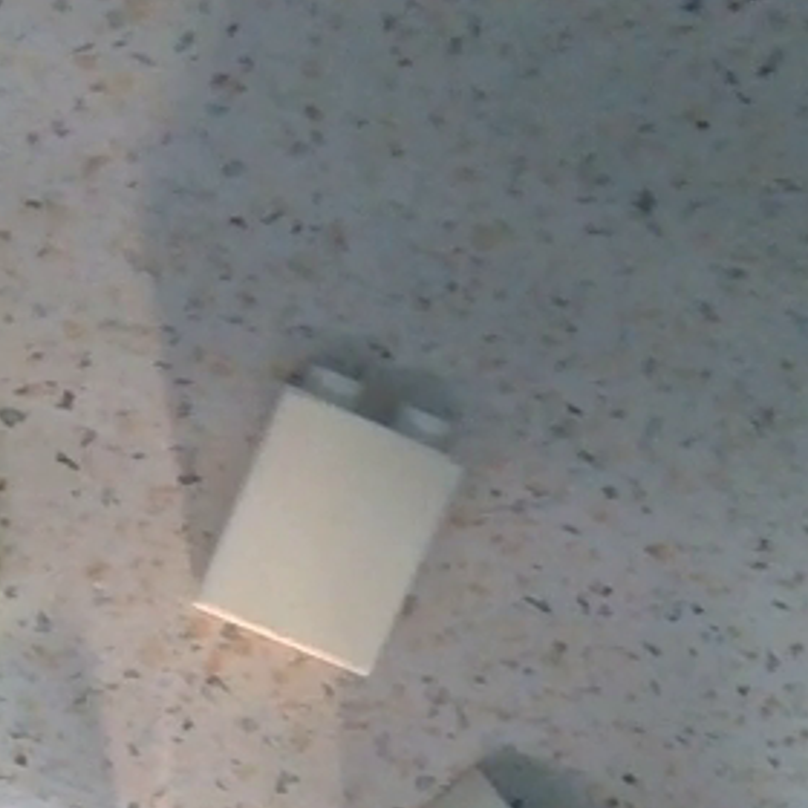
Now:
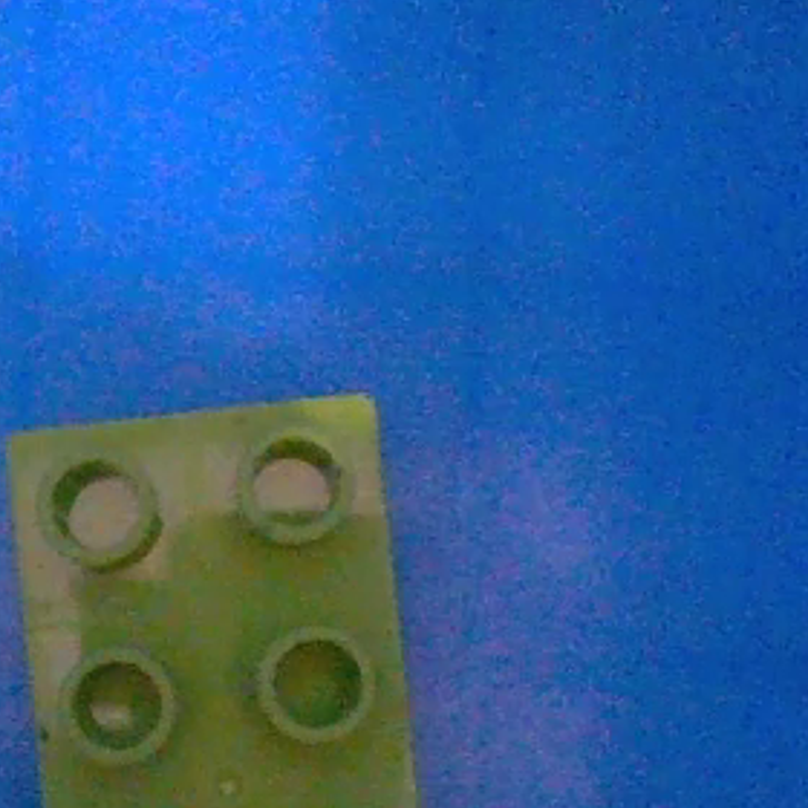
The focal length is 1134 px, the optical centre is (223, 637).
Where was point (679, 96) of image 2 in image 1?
out of view
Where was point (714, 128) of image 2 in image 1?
out of view
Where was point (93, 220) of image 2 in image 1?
out of view
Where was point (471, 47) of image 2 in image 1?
out of view
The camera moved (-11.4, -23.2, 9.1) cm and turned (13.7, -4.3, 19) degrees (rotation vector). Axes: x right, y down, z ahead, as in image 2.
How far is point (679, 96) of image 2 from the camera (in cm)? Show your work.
In image 1: out of view, so can't triangulate
Depth by eye ≈ 10.1 cm
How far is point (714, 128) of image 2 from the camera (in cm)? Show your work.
In image 1: out of view, so can't triangulate
Depth by eye ≈ 10.1 cm
